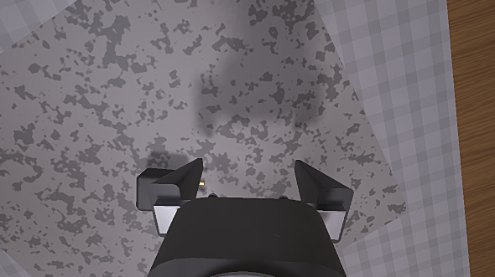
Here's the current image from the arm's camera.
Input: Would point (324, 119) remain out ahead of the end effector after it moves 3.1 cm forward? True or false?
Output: True.
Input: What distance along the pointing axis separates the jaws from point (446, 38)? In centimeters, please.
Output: 7.8 cm.
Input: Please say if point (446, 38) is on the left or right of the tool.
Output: It's right for point (446, 38).
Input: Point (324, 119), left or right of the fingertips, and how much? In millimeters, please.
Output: About 69 mm right, I think.
